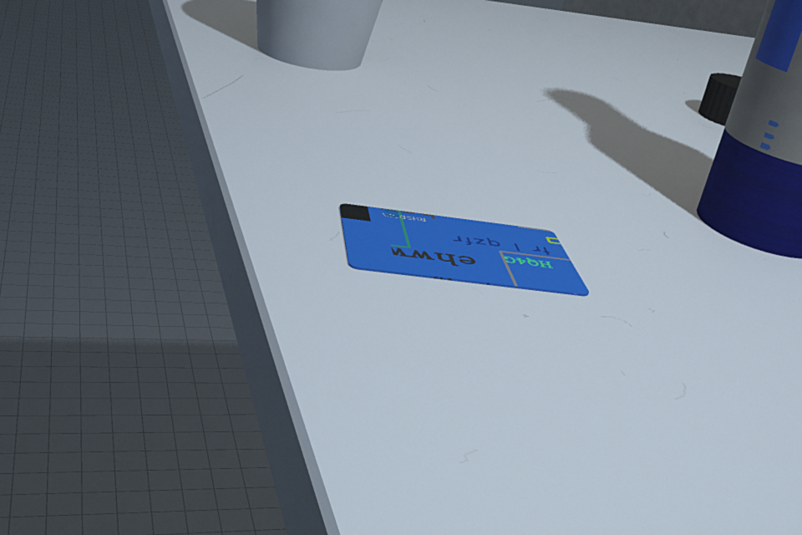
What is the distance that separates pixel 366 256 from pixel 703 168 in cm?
24.6

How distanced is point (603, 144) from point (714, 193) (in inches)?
3.81

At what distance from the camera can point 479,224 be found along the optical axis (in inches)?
15.53

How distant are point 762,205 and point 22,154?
2539 millimetres

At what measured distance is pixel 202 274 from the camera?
7.431ft

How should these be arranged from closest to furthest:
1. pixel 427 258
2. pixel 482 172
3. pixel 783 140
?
pixel 427 258, pixel 783 140, pixel 482 172

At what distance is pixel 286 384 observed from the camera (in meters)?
0.27

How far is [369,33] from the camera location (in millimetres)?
562

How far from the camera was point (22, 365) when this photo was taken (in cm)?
182.7

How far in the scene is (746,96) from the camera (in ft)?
1.39

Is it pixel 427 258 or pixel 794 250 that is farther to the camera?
pixel 794 250

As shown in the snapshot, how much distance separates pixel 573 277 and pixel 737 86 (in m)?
0.30

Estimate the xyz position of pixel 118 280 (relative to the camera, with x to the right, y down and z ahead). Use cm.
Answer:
(-60.4, 2.8, 216.9)

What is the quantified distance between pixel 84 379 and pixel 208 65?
4.665 feet

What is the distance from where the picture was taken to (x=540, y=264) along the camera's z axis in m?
0.37

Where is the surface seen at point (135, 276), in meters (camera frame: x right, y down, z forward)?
(-0.574, 0.019, 2.200)

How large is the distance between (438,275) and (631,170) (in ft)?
0.61

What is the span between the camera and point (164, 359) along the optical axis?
1.93m

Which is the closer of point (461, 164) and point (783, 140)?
point (783, 140)

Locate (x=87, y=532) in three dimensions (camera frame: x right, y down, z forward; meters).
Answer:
(-0.459, 0.388, 1.485)

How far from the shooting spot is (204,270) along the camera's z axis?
2284 mm

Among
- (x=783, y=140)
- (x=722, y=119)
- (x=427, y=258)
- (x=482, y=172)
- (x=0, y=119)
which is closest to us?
(x=427, y=258)

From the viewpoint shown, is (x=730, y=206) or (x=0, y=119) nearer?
(x=730, y=206)
